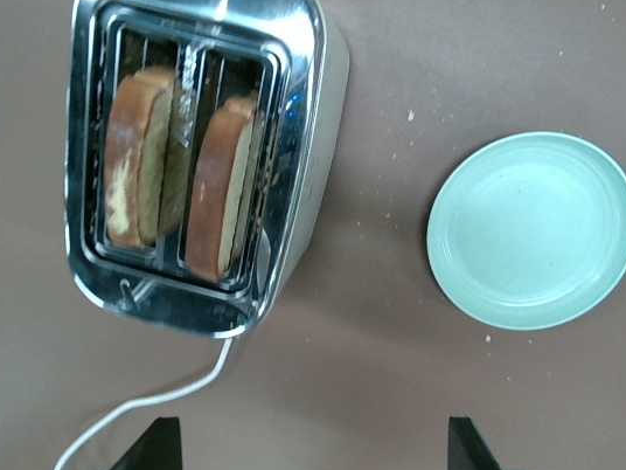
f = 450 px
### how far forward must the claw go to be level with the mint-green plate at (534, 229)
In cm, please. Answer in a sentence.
Along the tool axis, the mint-green plate at (534, 229) sits beyond the tool tip by 29.5 cm.

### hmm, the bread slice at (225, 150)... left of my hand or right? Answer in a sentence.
Aligning the TCP with the bread slice at (225, 150) requires a shift to the left.

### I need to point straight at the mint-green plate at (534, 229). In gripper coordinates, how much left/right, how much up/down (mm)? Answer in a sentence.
The alignment correction needed for the mint-green plate at (534, 229) in the gripper frame is 200 mm to the right and 62 mm up.

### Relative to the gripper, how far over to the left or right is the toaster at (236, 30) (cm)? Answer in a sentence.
Seen from the wrist camera, the toaster at (236, 30) is offset from the fingertips by 5.1 cm to the left.

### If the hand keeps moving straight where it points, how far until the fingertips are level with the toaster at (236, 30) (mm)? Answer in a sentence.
The along-axis distance from the fingertips to the toaster at (236, 30) works out to 107 mm.

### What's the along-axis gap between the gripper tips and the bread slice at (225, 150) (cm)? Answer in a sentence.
Counting only the direction the gripper points, the bread slice at (225, 150) is ahead of the jaw tips by 8.6 cm.

